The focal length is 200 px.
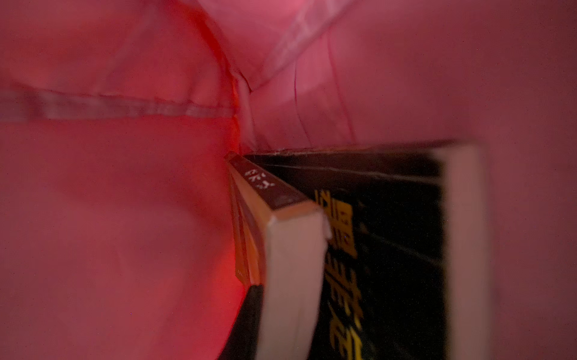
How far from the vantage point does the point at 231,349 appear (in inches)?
2.43

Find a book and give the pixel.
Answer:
[293,265]

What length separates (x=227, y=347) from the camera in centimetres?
6.3

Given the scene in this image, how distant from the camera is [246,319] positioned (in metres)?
0.07

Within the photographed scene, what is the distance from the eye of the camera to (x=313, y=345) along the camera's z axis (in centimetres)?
6.1

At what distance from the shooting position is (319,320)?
0.349ft
